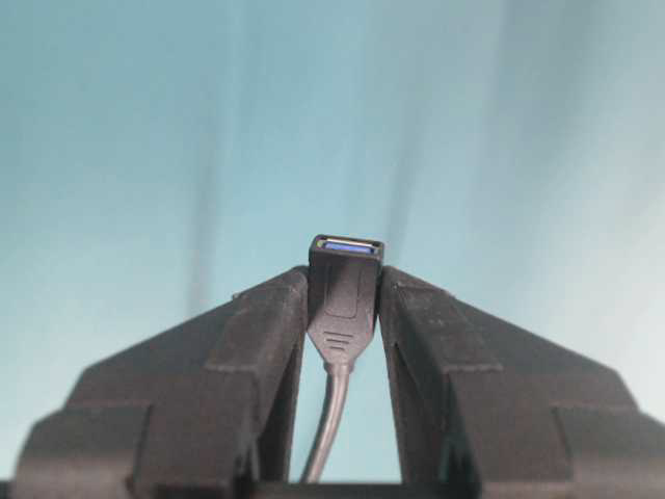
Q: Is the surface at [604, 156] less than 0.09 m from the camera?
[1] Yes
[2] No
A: 2
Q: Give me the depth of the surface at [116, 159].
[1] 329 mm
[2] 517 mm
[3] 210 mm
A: 3
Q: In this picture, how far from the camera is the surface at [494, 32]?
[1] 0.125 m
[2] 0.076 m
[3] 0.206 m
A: 3
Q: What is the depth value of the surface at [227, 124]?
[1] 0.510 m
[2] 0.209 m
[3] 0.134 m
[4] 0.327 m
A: 2
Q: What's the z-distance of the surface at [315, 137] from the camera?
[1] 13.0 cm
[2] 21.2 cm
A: 2
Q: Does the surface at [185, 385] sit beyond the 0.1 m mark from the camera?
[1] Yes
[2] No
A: 2
